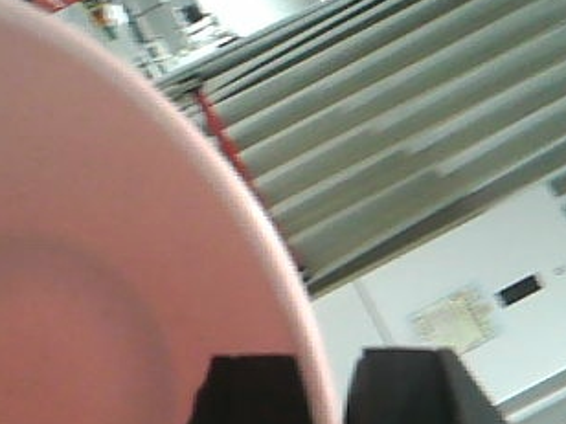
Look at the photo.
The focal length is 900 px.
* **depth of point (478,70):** 3.4 metres
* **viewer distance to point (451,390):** 0.1 metres
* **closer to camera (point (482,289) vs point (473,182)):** Point (482,289)
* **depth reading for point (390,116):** 3.4 metres
